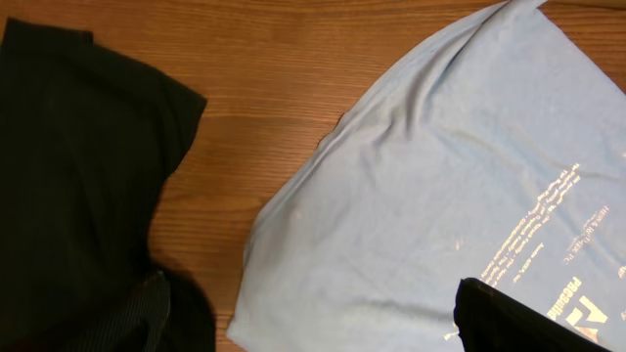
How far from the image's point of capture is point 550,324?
0.07 metres

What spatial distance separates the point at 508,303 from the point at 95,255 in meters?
0.36

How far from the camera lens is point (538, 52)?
14.82 inches

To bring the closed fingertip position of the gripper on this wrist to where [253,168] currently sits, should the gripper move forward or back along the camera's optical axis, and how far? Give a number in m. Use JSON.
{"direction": "forward", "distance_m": 0.252}

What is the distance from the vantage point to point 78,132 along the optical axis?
322 mm

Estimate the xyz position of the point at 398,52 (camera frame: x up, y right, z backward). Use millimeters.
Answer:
(143, 97, -363)

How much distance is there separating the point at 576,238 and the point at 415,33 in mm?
309

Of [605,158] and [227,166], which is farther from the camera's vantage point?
[605,158]

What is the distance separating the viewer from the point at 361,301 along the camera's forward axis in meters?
0.35

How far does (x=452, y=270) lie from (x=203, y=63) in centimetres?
36.2

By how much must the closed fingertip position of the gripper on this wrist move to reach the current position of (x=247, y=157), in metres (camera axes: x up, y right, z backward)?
(0.054, -0.071, -0.252)

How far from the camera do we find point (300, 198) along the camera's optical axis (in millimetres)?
351

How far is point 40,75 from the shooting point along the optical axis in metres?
0.32

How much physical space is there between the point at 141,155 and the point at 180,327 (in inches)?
7.20

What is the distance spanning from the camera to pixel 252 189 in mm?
347

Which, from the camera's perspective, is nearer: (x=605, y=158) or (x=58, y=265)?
(x=58, y=265)

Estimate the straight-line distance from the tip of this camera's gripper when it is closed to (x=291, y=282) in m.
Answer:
0.27

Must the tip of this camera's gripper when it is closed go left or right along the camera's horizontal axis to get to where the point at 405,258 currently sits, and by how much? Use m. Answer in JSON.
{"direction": "right", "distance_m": 0.104}

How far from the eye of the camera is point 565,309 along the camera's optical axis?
372mm

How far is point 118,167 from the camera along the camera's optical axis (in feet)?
1.05

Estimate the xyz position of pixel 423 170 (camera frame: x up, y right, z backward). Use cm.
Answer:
(0.7, 12.4, -36.2)

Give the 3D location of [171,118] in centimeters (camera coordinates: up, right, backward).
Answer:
(6.1, -15.0, -33.3)

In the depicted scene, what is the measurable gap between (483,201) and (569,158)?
0.12 meters

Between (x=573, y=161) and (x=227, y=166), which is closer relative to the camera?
(x=227, y=166)

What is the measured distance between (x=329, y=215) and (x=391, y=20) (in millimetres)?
235
